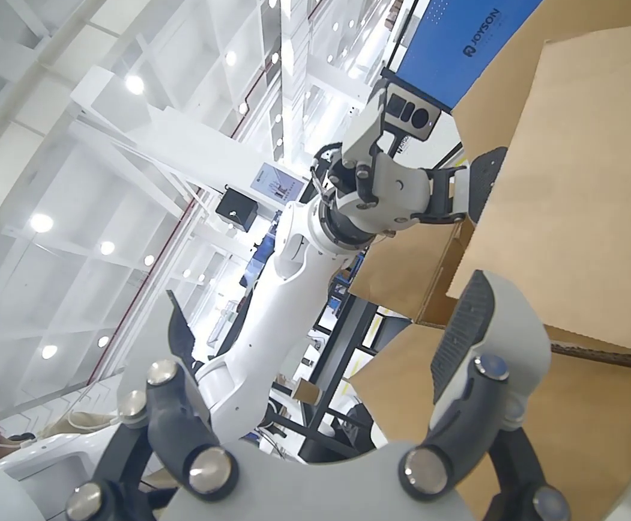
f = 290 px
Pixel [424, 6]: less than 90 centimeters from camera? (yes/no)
no
